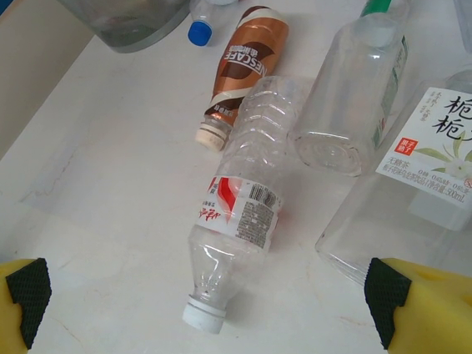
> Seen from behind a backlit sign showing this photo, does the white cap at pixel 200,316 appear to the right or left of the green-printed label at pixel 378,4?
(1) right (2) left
(1) right
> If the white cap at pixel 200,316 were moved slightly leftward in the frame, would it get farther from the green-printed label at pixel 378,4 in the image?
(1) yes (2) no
(1) yes
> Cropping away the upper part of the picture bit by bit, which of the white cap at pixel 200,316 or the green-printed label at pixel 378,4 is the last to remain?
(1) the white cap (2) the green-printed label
(1) the white cap
